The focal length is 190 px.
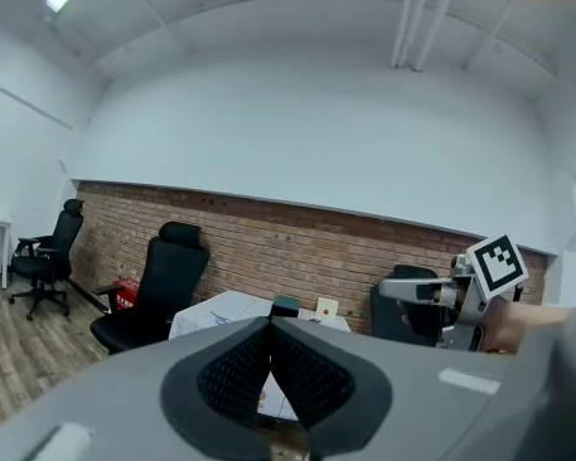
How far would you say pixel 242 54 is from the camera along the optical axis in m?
1.409

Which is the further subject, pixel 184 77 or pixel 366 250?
pixel 184 77

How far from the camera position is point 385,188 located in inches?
44.03

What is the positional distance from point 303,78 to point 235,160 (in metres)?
0.889

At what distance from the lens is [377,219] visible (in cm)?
123.5

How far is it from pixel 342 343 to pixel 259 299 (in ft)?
4.063

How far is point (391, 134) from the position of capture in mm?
1150

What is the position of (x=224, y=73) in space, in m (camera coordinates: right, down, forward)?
(-0.557, -1.478, 1.401)

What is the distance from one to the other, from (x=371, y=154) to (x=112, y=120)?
2.890m

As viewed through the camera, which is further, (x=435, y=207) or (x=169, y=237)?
(x=169, y=237)

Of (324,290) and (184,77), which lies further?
(184,77)

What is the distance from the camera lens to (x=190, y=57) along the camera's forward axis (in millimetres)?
1517

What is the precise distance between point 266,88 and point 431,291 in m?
1.686

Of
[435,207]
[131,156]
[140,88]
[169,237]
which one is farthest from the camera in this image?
[140,88]

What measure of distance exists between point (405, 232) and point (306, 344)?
1372mm

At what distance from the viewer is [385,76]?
3.958ft

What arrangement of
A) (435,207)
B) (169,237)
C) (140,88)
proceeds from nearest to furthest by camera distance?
(435,207), (169,237), (140,88)

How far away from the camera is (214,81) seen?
1.404 metres

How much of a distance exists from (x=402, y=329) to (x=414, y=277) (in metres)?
0.308

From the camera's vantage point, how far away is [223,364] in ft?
0.214

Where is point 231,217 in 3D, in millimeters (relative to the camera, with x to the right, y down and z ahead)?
(-419, -98, 1363)

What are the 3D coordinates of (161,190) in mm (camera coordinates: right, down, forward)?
(-1134, -358, 1479)

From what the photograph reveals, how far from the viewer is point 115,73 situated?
64.83 inches
